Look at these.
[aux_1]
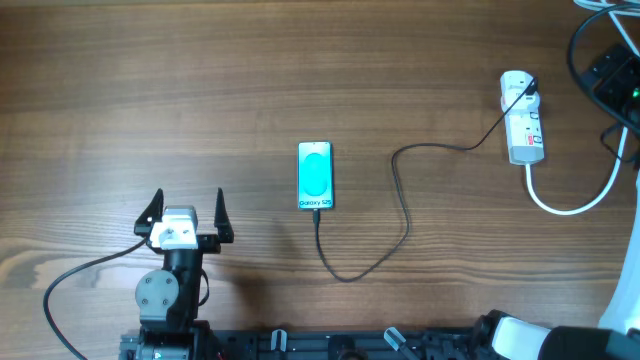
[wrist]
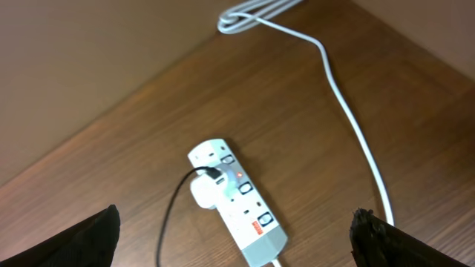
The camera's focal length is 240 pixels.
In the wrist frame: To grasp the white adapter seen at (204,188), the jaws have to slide left.
